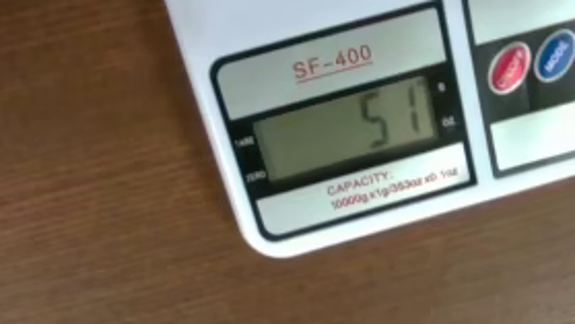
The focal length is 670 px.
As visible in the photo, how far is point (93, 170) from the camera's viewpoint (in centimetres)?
21.9

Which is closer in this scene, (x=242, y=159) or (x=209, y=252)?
(x=242, y=159)

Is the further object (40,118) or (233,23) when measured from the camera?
(40,118)

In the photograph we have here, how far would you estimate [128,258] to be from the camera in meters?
0.221

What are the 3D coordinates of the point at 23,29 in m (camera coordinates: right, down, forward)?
(-0.077, -0.038, 0.215)

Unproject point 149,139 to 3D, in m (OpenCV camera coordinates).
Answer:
(-0.042, -0.006, 0.218)

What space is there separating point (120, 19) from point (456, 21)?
10.0 centimetres

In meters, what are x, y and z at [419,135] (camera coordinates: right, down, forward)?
(0.040, -0.008, 0.199)

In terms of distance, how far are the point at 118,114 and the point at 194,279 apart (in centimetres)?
5.7

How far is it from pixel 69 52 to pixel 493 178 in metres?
0.134

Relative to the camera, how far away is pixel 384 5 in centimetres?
19.1

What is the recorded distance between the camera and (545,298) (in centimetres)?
22.1

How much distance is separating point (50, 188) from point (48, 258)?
23mm

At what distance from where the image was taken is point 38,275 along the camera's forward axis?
0.729 ft

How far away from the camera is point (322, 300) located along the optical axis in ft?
0.728

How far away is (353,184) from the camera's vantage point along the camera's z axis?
20.1 cm

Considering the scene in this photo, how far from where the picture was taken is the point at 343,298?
0.728ft

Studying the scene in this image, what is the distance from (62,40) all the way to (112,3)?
1.9 cm

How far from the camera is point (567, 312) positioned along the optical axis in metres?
0.221

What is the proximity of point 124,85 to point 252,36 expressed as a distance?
0.048 metres

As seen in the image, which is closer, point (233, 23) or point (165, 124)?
point (233, 23)
